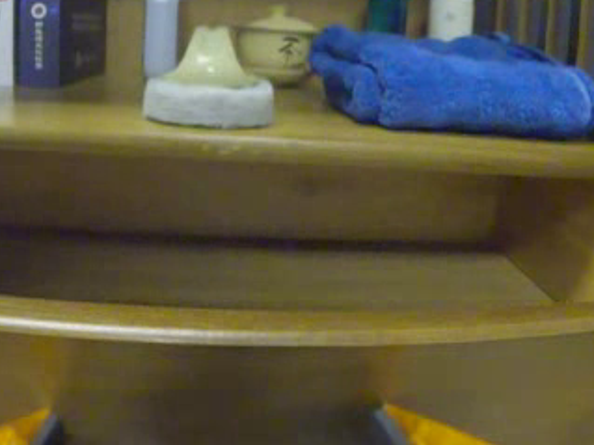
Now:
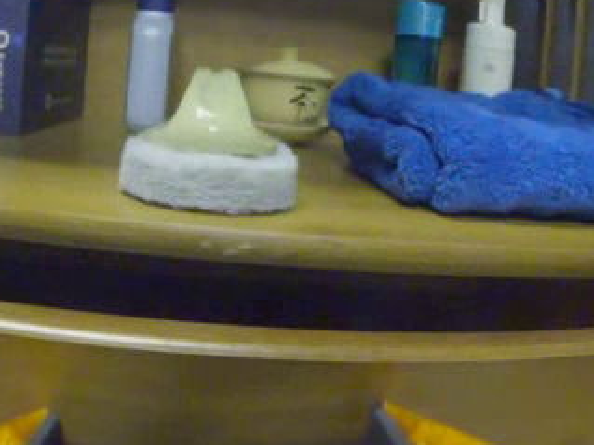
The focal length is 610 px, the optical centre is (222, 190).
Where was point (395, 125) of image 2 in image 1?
[353, 64]
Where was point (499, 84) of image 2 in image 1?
[460, 31]
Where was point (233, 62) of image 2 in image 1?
[231, 19]
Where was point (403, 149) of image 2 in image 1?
[356, 81]
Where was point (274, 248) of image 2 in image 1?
[255, 149]
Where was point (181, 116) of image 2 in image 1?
[186, 62]
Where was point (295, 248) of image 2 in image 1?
[270, 149]
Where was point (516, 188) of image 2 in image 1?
[443, 108]
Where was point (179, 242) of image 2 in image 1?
[189, 146]
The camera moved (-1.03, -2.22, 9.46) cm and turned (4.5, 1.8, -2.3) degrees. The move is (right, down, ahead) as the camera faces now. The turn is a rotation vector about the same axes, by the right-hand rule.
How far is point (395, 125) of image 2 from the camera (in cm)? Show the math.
Same point in image 1: (353, 64)
Lens distortion: too large to triangulate
Depth by eye: about 29.4 cm
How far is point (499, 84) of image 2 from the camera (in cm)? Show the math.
Same point in image 1: (460, 31)
Lens distortion: too large to triangulate
Depth by eye: about 45.5 cm
